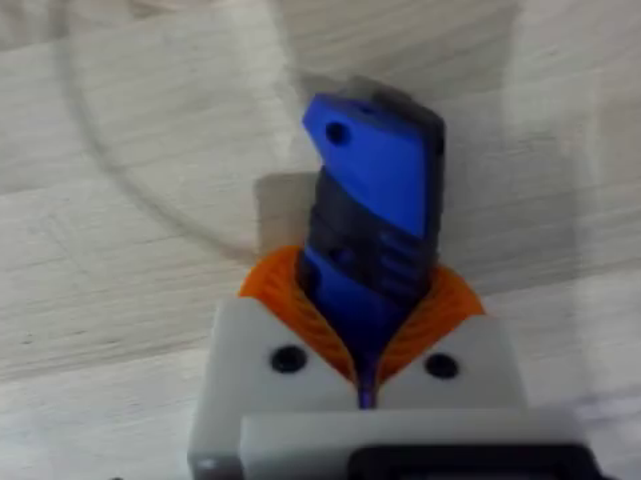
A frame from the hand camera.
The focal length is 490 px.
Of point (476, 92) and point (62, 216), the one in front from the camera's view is point (476, 92).
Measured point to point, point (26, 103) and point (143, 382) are 14 centimeters apart.
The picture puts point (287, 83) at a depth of 16 centimeters.
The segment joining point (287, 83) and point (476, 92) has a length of 6 centimeters.
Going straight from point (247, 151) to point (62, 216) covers 8 centimeters.
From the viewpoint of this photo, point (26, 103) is 17 centimeters away.
